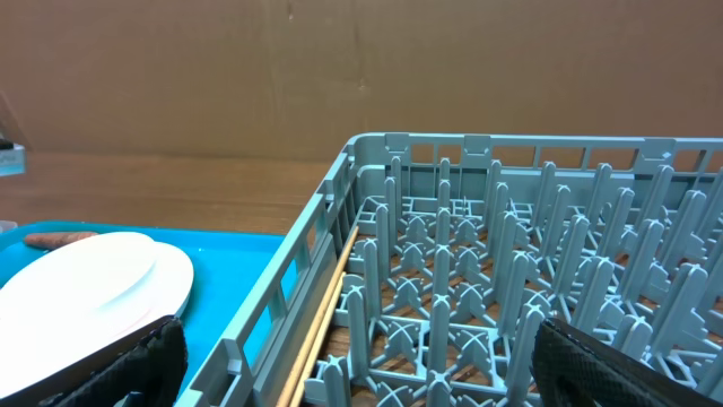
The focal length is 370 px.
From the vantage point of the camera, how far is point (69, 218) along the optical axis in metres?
0.524

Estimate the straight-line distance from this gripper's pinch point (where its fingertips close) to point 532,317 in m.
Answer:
0.148

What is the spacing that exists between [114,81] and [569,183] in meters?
0.768

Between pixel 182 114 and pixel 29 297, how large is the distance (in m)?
0.446

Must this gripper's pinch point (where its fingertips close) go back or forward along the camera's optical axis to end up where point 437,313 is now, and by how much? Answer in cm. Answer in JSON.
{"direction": "forward", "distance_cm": 11.8}

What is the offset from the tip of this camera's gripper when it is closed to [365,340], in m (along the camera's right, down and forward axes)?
(0.005, 0.057, 0.147)

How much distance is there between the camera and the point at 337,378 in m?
0.220

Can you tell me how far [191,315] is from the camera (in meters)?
0.340

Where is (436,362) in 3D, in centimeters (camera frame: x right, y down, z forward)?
(5.1, 10.3, 23.6)

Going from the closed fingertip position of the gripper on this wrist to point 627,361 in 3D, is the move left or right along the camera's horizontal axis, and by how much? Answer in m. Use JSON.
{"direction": "right", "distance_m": 0.051}

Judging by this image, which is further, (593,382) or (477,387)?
(477,387)

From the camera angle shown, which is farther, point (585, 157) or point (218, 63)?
point (218, 63)

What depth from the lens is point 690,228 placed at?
0.335m

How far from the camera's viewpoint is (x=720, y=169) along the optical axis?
1.276ft

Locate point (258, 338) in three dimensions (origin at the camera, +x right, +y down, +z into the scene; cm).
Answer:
(-8.5, 11.7, 31.2)

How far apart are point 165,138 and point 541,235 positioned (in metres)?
0.674

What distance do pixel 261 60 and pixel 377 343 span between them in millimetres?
482

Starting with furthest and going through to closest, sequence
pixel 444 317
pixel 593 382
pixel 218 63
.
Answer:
pixel 218 63 > pixel 444 317 > pixel 593 382

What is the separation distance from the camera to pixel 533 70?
0.510m

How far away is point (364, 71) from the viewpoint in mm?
563

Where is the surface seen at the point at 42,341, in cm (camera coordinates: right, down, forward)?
(-25.2, 11.2, 28.9)

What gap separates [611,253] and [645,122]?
0.899 ft

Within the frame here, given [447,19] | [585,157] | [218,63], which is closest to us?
[585,157]

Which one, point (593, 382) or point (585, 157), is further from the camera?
point (585, 157)

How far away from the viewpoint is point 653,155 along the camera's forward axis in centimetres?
39.3

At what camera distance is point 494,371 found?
26.0cm

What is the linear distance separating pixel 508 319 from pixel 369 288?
0.109 metres
